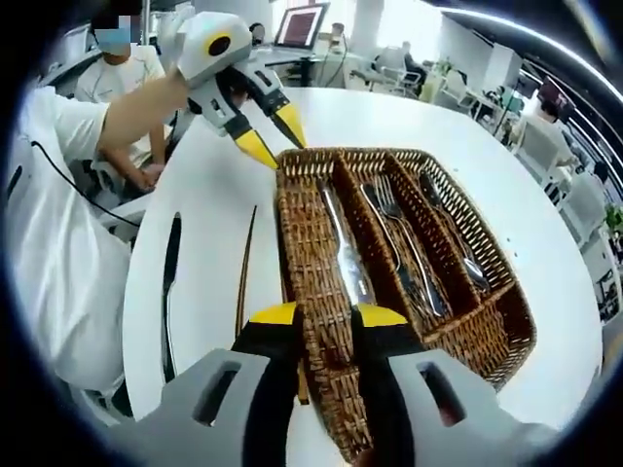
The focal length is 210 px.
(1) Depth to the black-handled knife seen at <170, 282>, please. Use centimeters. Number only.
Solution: 17.4
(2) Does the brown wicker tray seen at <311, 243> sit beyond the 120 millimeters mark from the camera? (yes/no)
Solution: Yes
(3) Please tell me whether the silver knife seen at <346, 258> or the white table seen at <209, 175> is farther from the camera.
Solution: white table
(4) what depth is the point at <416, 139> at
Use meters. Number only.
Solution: 0.440
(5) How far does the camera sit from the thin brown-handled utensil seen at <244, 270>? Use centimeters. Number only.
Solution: 19.9
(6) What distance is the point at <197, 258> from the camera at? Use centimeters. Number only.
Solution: 19.9
